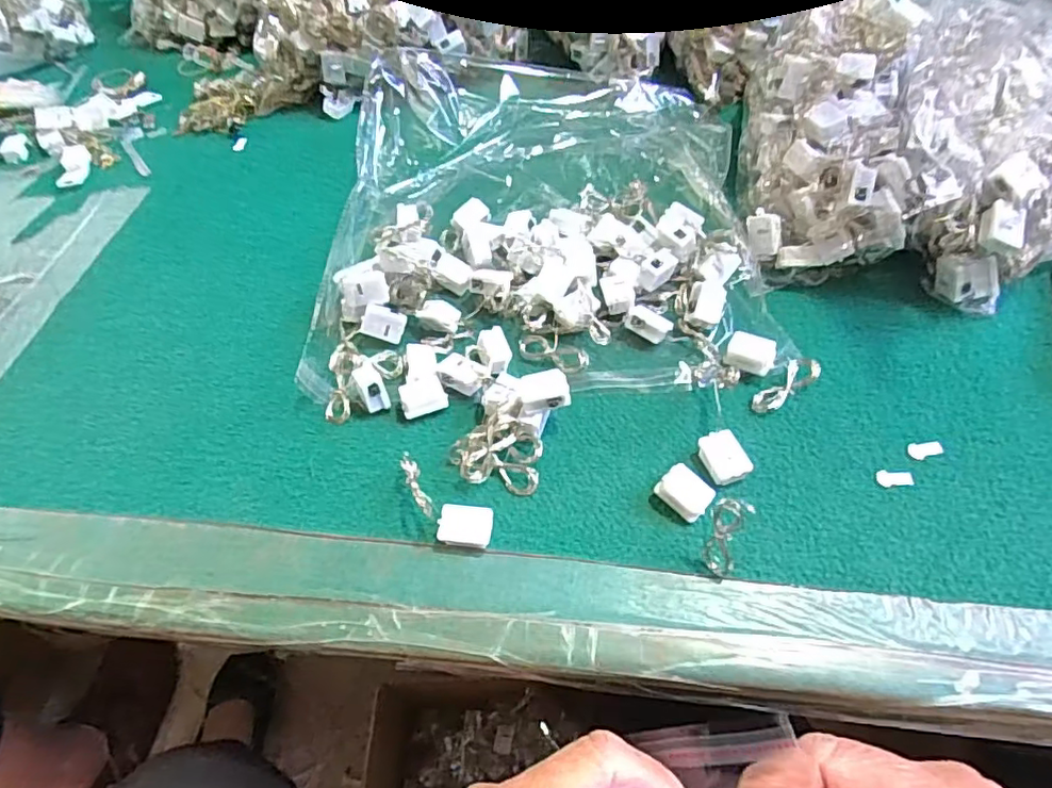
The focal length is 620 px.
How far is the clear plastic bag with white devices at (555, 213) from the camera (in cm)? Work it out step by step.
Opposite edges: (294, 373), (818, 373)
True span ~ 37.8 cm
Apparent span = 818 - 294 = 524 px
Depth = focal length * true span / apparent span = 620 * 37.8 / 524 = 44.7 cm
